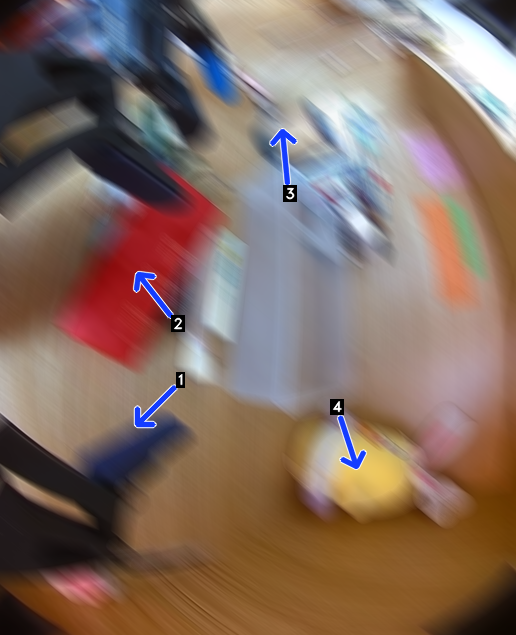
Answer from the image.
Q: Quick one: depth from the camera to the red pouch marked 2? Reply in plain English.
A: It's about 5.5in away.
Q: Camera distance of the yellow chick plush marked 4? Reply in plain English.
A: Somewhere near 9.2in.
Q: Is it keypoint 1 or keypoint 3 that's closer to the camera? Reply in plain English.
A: The nearer one is keypoint 1.
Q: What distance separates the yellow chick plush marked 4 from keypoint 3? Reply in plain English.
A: About 18.9in, straight-line.
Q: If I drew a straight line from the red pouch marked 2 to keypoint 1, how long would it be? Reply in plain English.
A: roughly 4.5in
